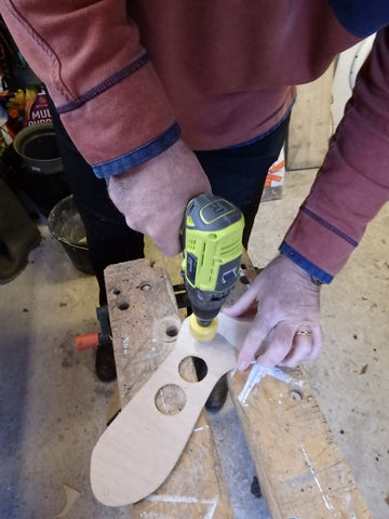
the blue denim cuff at (138, 154) actual length: 10.3 cm
the blue jeans_width: 35.4 cm
the cordless power drill at (210, 258) real width: 6.5 cm
measured distance the cordless power drill at (210, 258) to the blue jeans at (111, 223): 38.4 cm
